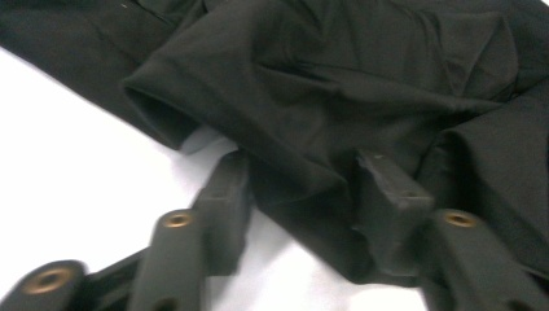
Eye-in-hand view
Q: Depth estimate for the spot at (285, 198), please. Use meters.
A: 0.094 meters
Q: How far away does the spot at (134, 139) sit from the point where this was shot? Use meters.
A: 0.091 meters
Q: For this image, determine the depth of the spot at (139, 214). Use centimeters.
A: 9.7 centimeters
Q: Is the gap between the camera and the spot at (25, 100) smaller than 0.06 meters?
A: no
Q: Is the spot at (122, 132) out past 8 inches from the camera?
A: no
